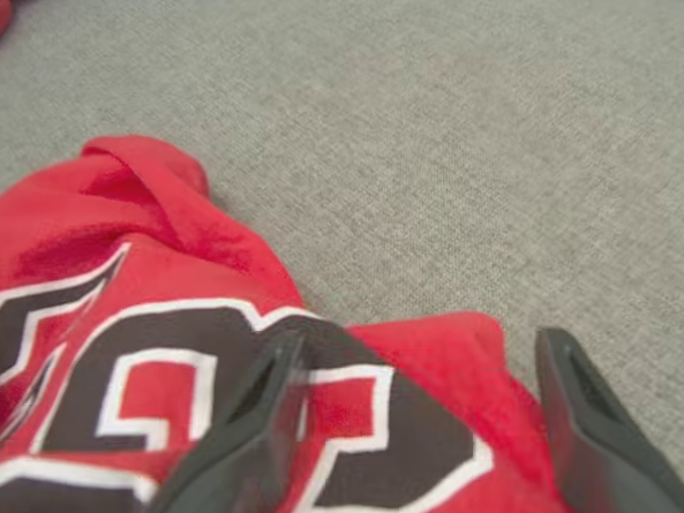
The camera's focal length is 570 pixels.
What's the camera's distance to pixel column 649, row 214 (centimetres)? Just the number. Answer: 15.1
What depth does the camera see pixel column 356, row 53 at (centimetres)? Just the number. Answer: 22.4
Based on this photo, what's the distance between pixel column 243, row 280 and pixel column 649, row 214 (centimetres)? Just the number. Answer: 11.0
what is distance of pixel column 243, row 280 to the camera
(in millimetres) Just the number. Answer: 120
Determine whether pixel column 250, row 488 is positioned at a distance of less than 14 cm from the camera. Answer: Yes.
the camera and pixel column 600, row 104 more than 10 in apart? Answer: No.
